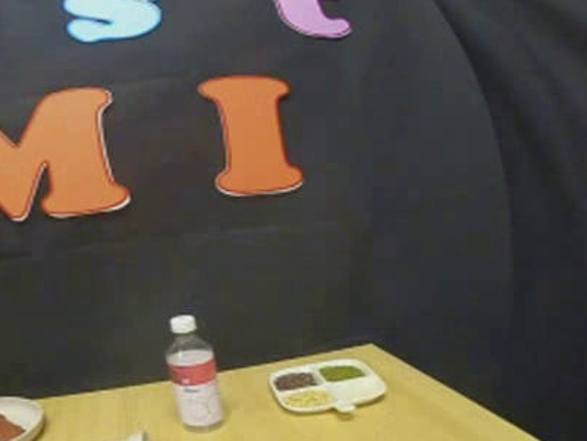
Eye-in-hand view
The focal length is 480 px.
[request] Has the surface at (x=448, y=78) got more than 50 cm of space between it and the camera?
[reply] yep
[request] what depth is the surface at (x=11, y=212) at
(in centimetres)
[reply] About 70.0 cm.
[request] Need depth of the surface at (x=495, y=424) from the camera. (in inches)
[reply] Approximately 21.2 in.
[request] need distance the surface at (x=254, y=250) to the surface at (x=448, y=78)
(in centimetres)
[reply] Estimated: 58.0 cm.
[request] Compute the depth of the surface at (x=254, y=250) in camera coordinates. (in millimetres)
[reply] I'd estimate 831 mm.
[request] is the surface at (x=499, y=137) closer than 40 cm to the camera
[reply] nope
